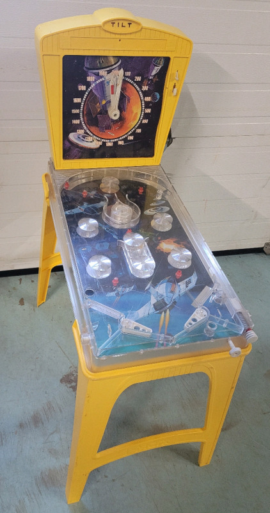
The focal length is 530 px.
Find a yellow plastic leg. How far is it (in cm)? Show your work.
Pixel: (111, 390)
Endpoints: (72, 437), (250, 350)
Size in the image = √((250 − 72)² + (437 − 350)²) = 198 px
Actual size ≈ 50.2 cm
Depth = focal length × actual size ÷ size in the image = 530 × 50.2 ÷ 198 = 134.4 cm
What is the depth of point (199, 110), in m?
1.91
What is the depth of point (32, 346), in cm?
197.1
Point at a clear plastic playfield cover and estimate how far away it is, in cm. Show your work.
Pixel: (139, 266)
Endpoints: (51, 164), (206, 349)
Size in the image = √((206 − 51)² + (349 − 164)²) = 241 px
Actual size ≈ 63.0 cm
Depth = focal length × actual size ÷ size in the image = 530 × 63.0 ÷ 241 = 138.5 cm
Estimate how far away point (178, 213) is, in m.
1.57
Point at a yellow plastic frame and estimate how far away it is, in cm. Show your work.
Pixel: (105, 43)
Endpoints: (44, 104), (178, 30)
Size in the image = √((178 − 44)² + (104 − 30)²) = 153 px
Actual size ≈ 39.7 cm
Depth = focal length × actual size ÷ size in the image = 530 × 39.7 ÷ 153 = 137.5 cm
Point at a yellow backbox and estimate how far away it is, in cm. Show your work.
Pixel: (80, 93)
Endpoints: (96, 166), (122, 9)
Size in the image = √((122 − 96)² + (166 − 9)²) = 159 px
Actual size ≈ 43.4 cm
Depth = focal length × actual size ÷ size in the image = 530 × 43.4 ÷ 159 = 144.7 cm
